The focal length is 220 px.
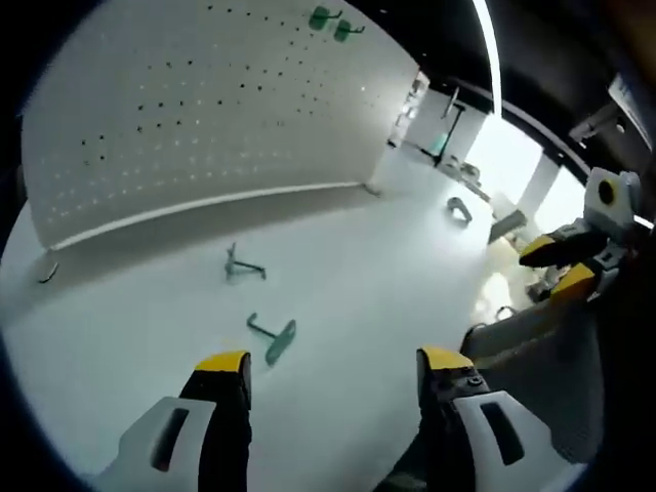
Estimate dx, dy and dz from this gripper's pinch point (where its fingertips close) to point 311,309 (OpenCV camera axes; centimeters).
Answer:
(-1.7, 0.8, 8.9)

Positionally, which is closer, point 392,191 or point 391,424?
point 391,424

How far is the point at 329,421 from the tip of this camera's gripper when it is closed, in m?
0.082

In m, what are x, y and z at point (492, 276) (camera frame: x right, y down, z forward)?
(2.038, 0.325, 2.187)

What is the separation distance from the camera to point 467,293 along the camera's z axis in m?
0.327

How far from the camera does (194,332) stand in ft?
0.490

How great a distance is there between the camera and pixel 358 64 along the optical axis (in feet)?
0.905

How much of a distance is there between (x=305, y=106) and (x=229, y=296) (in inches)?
11.58

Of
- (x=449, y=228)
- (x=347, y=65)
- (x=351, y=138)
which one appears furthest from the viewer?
(x=449, y=228)

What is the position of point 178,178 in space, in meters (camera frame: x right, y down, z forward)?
(-0.202, -0.095, 0.227)

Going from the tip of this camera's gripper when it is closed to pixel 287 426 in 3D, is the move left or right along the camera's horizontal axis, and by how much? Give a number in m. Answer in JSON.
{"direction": "left", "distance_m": 0.029}

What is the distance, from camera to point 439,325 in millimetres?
248

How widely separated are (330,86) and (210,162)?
225 millimetres

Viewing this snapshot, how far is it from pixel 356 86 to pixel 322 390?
0.448 m

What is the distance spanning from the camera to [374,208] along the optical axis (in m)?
0.461

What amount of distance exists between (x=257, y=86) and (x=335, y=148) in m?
0.214

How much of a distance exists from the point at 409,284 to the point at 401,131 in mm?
4690

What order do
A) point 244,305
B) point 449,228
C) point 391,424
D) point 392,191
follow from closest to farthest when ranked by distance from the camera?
point 391,424 → point 244,305 → point 449,228 → point 392,191

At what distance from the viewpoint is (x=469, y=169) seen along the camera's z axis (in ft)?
10.217

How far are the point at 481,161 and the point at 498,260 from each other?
274.8cm

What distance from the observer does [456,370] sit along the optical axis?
7.7cm

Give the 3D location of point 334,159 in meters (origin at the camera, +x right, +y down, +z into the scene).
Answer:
(0.008, -0.188, 0.423)

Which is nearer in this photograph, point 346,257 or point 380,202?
point 346,257

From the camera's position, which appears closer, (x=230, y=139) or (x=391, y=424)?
(x=391, y=424)

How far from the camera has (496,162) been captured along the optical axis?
12.092 ft

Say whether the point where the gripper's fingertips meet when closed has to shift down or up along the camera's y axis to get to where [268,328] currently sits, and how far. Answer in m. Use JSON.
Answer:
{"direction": "down", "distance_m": 0.019}

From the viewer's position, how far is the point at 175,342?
0.135m
